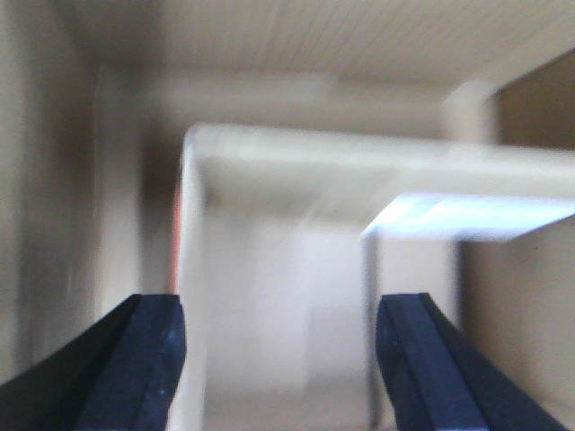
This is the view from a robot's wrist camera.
Prompt: From where this photo was taken, how far away is the spot at pixel <540, 228> in m? Round it.
Response: Close to 0.26 m.

Prompt: The spot at pixel <406, 63> or the spot at pixel <501, 180>, farther from camera?
Response: Looks like the spot at pixel <406, 63>.

Prompt: Is the camera closer to the spot at pixel <420, 14> than to the spot at pixel <401, 229>? Return a boolean.
Response: True

Prompt: which one closer to camera, the spot at pixel <284, 226> or the spot at pixel <325, 165>?
Response: The nearer one is the spot at pixel <325, 165>.

Prompt: What is the direct line distance between the spot at pixel <406, 63> and the spot at pixel <540, 228> in m? Round it.
Response: I get 0.12 m.

